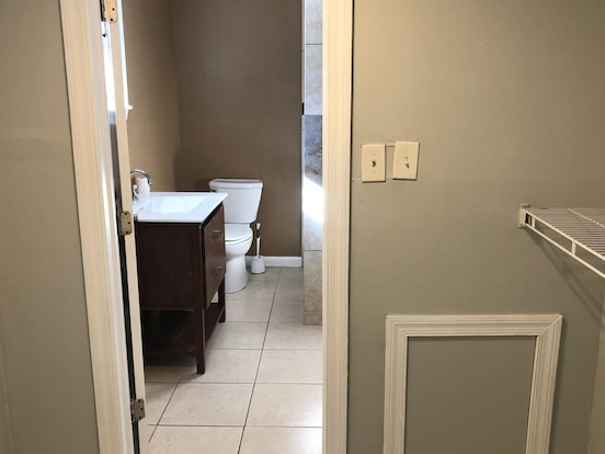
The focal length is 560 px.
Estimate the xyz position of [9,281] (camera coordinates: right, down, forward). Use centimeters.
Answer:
(-101, 19, 190)

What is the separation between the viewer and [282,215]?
4.79 meters

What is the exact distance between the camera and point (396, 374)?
1927 mm

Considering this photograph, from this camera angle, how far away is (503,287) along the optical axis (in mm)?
1876

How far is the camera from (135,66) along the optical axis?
3.50 m

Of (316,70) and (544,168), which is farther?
(316,70)

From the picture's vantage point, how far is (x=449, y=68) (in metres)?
1.73

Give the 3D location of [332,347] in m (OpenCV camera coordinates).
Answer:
(0.10, 0.41, 1.92)

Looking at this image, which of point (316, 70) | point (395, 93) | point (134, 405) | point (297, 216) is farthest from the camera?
point (297, 216)

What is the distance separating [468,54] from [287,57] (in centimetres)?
298

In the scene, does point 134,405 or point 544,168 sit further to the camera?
point 134,405

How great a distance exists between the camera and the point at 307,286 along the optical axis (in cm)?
356

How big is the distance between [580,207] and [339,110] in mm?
845

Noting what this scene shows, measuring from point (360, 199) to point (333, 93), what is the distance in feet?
1.13

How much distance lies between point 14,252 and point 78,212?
0.28 m

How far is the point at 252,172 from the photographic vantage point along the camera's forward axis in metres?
4.71

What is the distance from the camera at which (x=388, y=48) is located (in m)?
1.72

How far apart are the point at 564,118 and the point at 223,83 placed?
330cm

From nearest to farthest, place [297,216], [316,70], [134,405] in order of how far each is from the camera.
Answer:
[134,405] < [316,70] < [297,216]

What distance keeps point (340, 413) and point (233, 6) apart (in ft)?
11.6

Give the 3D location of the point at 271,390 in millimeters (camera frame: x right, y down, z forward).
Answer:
(-157, 824, 2798)

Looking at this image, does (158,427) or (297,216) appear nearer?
(158,427)

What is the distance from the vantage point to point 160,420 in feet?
8.36
